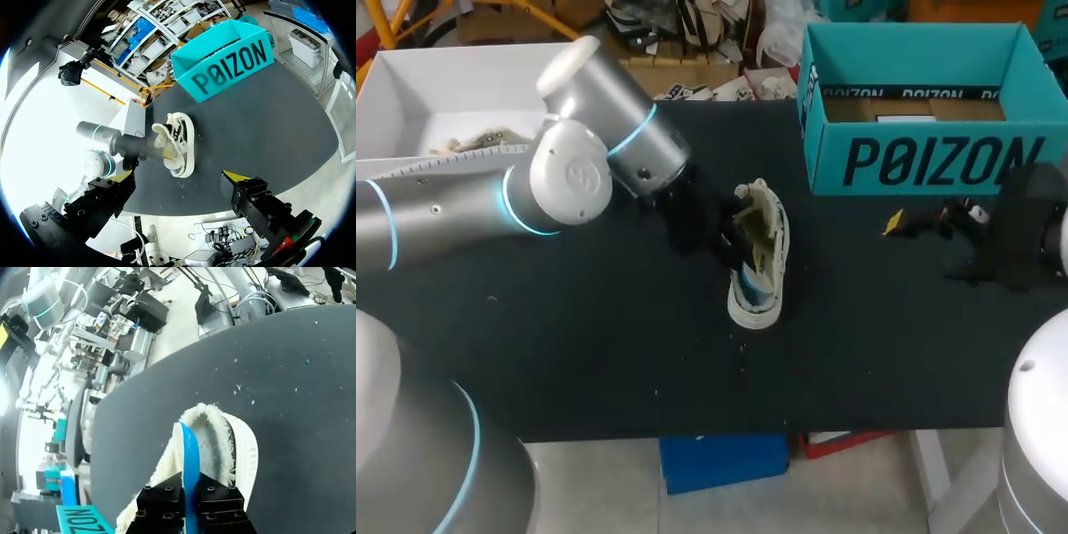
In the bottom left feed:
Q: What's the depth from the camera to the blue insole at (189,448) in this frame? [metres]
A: It's about 0.098 m away.
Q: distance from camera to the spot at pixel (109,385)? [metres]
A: 2.807 m, roughly.
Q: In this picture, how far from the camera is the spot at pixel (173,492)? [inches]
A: 2.9 in, roughly.
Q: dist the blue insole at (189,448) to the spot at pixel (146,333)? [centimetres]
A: The distance is about 211.9 cm.
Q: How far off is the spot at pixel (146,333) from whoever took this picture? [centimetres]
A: It's about 192.8 cm away.
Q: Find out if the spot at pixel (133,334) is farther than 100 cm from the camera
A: yes
